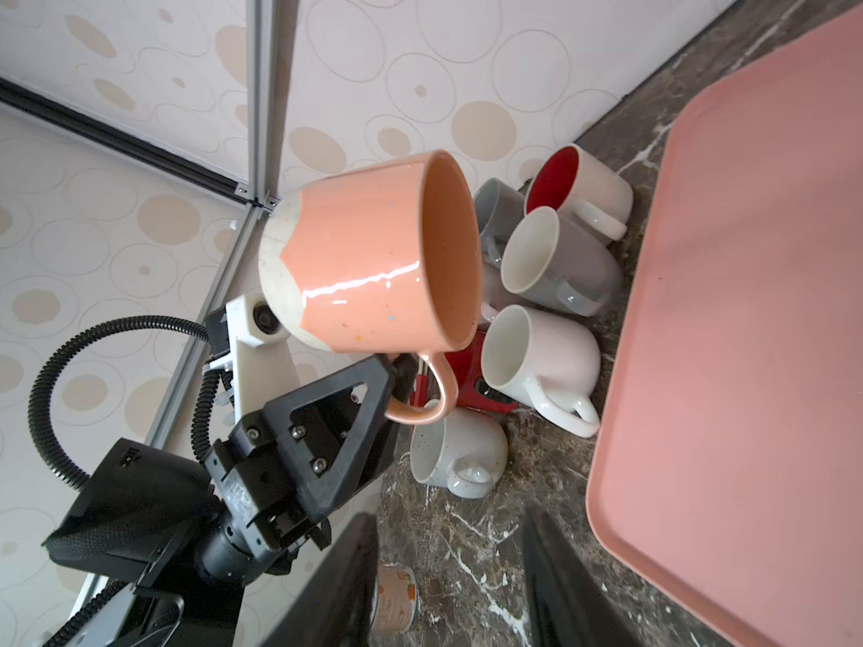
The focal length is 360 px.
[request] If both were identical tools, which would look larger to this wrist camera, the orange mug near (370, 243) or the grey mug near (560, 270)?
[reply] The orange mug.
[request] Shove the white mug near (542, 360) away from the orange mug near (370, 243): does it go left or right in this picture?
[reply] Right.
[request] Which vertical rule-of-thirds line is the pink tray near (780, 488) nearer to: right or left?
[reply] Right.
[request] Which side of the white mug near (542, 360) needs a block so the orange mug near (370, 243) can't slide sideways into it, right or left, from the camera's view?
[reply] Left.
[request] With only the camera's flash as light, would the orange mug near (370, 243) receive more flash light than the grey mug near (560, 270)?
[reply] Yes.
